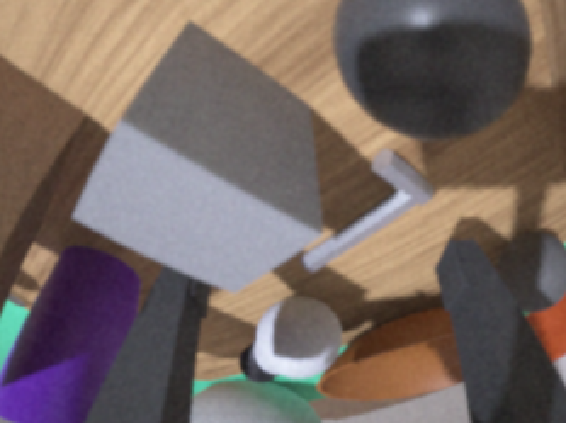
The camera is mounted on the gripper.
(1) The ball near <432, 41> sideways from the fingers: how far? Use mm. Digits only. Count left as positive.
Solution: -11
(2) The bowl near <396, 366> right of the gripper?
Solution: Yep
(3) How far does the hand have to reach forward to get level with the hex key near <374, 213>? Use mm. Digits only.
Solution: 21
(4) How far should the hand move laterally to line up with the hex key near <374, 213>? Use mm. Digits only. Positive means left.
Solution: -19
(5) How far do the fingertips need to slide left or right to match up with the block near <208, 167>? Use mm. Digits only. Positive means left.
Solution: +24
